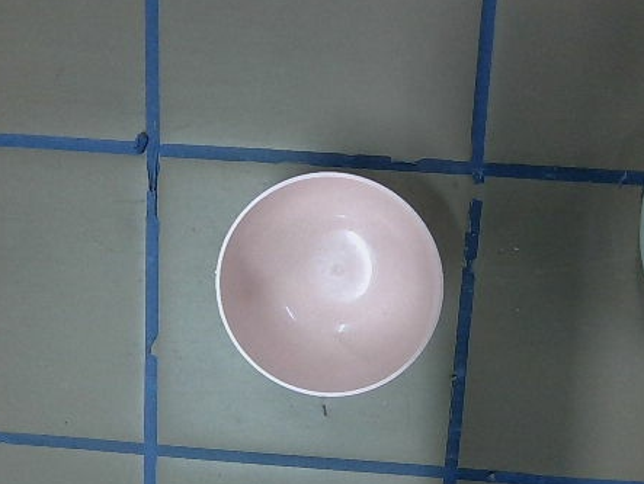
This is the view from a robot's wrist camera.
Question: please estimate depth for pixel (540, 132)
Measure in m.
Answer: 0.478 m

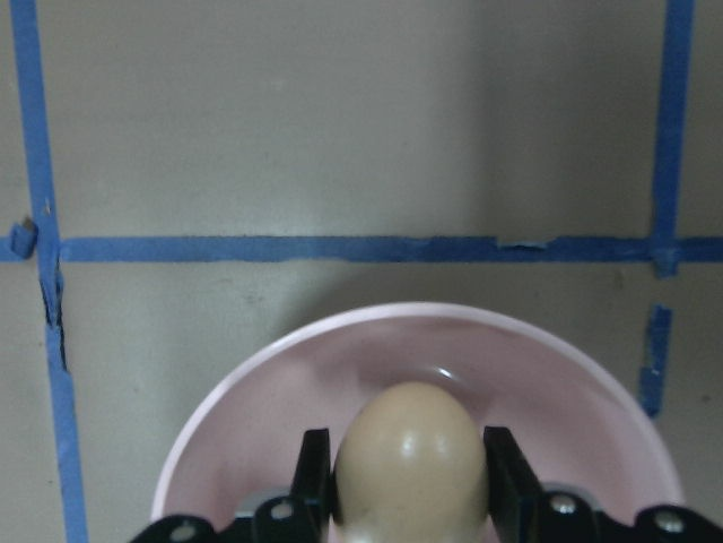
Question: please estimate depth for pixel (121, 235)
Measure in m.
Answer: 0.204 m

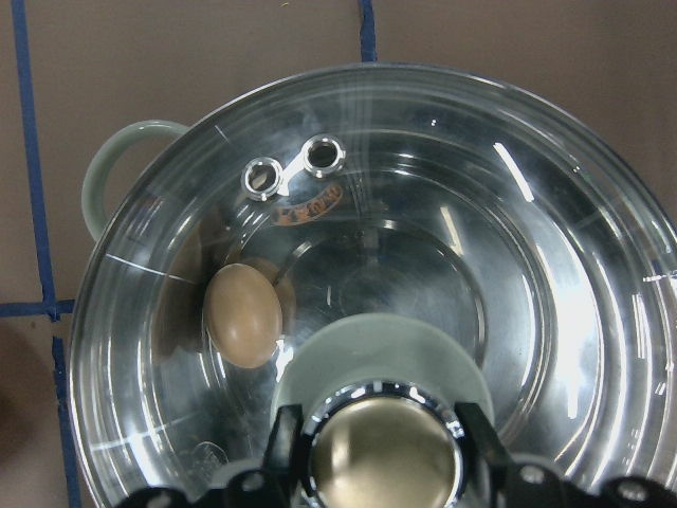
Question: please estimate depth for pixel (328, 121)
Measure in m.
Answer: 0.206 m

